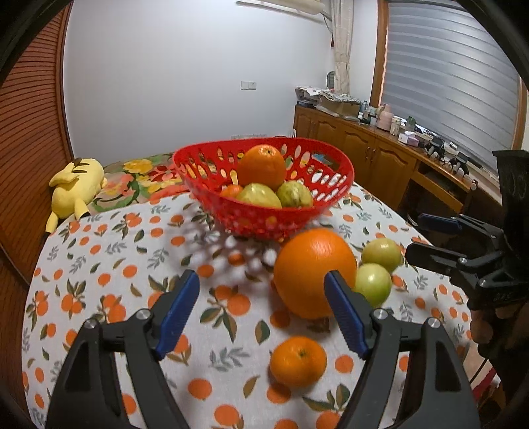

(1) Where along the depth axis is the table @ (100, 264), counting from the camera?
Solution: 0.21 meters.
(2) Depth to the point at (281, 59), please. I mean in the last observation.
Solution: 1.70 meters.
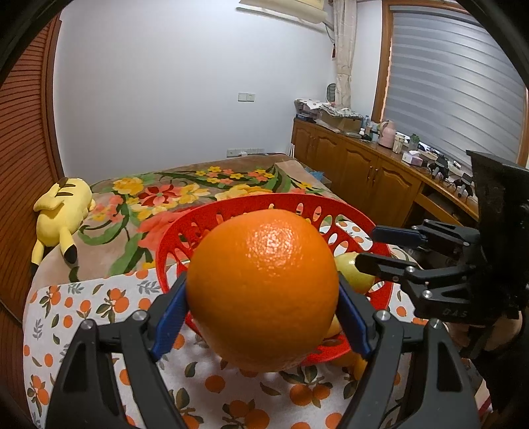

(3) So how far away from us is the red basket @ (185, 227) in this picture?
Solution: 0.22 meters.
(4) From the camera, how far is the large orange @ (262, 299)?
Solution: 0.07 meters.
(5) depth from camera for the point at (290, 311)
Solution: 0.07 meters.
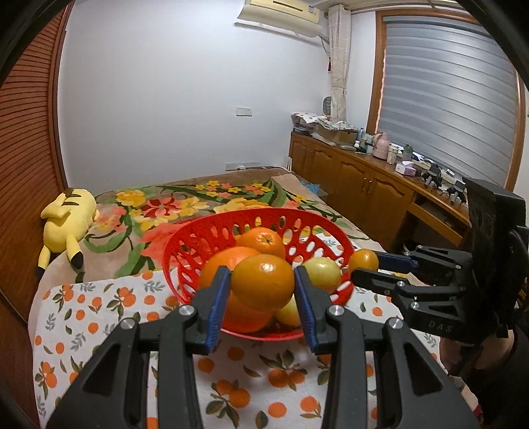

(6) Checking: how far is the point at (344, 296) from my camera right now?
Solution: 0.21 meters.
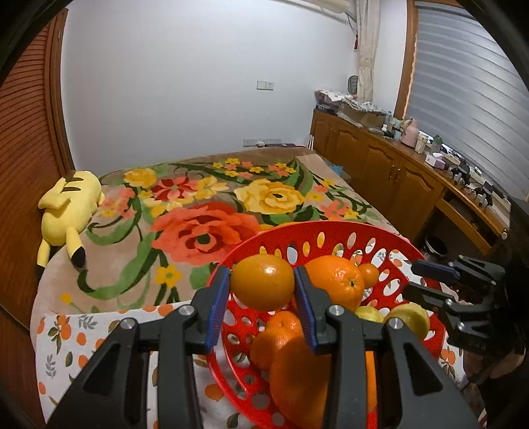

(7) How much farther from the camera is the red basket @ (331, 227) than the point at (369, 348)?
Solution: 0.18 meters.
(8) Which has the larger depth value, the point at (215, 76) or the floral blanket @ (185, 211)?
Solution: The point at (215, 76).
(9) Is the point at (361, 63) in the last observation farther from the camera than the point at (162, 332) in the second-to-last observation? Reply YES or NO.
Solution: YES.
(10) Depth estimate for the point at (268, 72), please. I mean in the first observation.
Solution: 1.76 meters.
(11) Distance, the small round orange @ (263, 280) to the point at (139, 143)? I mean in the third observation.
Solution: 2.05 meters.
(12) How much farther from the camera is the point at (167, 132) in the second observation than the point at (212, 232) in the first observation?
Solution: 1.36 meters.
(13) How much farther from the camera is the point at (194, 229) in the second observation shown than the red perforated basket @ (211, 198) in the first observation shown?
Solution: 0.05 meters.
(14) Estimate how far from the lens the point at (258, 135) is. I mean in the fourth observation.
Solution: 1.97 meters.
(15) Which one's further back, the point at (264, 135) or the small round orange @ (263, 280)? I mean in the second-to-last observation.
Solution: The point at (264, 135).
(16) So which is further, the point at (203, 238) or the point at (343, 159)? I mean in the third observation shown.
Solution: The point at (343, 159).
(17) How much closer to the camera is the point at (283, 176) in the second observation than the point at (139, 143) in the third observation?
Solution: 0.36 meters.
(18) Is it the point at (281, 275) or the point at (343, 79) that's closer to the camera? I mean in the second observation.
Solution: The point at (281, 275).
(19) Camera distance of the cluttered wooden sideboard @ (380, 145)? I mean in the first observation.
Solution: 1.27 meters.
